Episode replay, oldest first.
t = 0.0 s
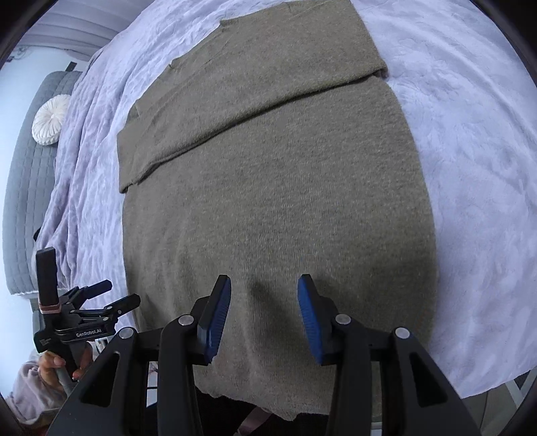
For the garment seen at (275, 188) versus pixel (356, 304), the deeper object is the garment seen at (275, 188).
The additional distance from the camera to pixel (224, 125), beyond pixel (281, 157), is 3 cm.
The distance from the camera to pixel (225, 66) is 19 cm.
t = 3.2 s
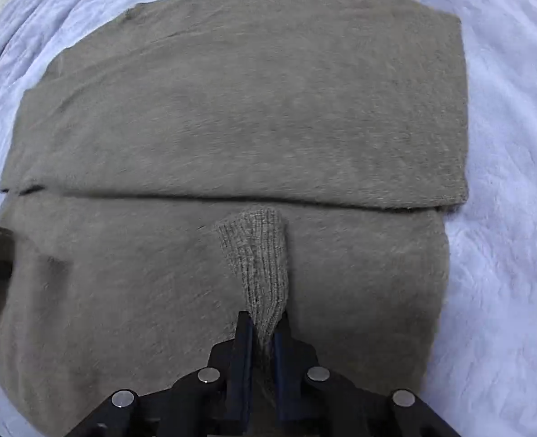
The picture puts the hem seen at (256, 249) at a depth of 12 cm.
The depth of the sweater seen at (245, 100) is 15 cm.
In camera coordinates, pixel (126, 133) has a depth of 17 cm.
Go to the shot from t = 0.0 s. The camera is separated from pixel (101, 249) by 36 cm.
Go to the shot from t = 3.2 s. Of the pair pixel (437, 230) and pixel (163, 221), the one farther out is pixel (163, 221).
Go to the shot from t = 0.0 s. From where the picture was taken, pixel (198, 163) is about 20 cm away.
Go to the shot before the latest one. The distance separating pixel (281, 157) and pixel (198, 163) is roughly 9 cm.
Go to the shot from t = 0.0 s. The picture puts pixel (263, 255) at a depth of 16 cm.
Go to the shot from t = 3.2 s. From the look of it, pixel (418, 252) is 11 cm from the camera.
